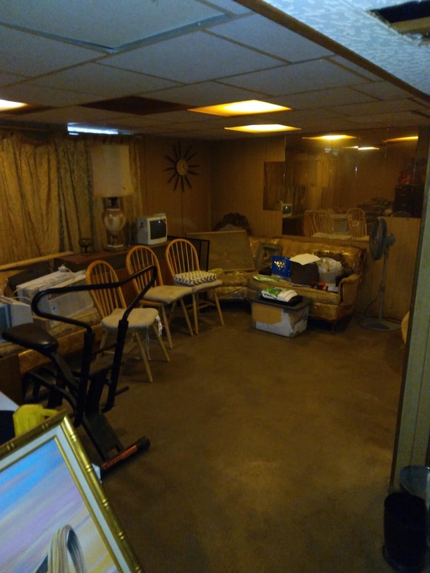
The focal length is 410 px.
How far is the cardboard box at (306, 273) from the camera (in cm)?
443.4
